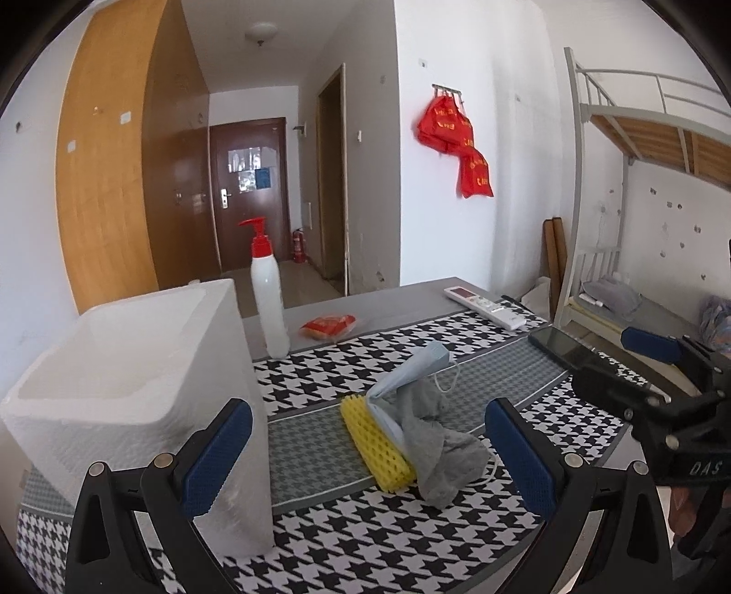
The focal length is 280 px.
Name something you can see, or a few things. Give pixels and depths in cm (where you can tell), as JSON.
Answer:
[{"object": "white foam box", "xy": [123, 379]}, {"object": "black-and-white houndstooth tablecloth", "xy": [365, 535], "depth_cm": 17.2}, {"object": "light-blue pleated face mask", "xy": [411, 374], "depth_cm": 24.6}, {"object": "yellow mesh foam sleeve", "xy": [373, 441]}, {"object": "crumpled grey cloth", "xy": [436, 446], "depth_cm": 21.5}]

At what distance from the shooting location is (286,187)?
3356 mm

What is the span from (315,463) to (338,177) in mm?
2741

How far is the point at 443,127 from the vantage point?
111.2 centimetres

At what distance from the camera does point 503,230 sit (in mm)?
1693

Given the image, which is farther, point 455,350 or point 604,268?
point 604,268

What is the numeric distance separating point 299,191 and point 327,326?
11.735 ft

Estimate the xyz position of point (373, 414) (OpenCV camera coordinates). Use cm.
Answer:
(0.5, 8.0, 22.6)

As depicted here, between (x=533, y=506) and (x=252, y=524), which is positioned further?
(x=252, y=524)

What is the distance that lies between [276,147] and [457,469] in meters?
3.92

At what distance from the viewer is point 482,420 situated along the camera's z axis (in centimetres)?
27.7

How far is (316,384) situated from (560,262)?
2404mm

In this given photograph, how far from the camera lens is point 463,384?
13.21 inches

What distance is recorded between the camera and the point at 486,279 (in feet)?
5.91

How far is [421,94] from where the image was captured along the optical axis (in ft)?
3.63

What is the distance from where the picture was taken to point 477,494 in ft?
0.65

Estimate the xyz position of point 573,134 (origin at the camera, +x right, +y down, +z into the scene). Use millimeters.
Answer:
(1778, -1589, 1533)

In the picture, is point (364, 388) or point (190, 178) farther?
point (190, 178)
